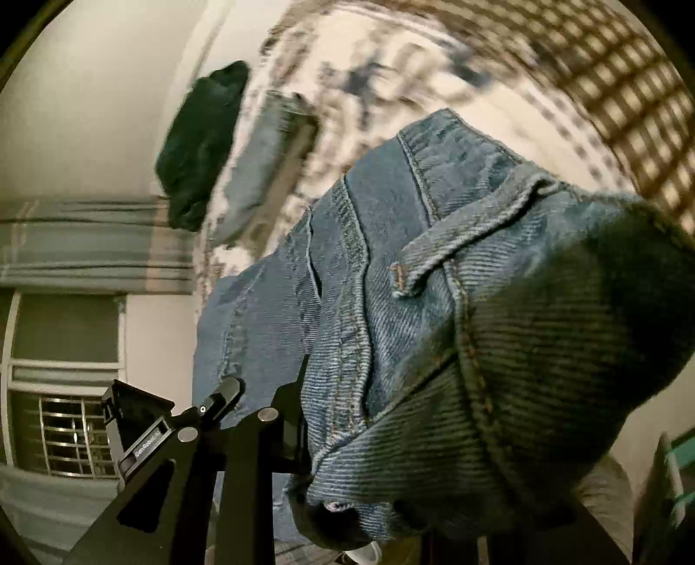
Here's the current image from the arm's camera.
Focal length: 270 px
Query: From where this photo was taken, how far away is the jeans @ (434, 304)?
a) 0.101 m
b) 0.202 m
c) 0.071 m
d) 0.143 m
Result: c
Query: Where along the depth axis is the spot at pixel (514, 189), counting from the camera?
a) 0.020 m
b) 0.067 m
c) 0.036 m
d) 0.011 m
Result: b
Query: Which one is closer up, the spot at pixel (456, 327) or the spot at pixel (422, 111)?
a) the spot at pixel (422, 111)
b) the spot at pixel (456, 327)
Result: b
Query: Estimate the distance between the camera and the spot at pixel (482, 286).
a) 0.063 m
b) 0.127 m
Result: a
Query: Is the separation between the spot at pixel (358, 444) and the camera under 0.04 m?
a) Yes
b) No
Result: b
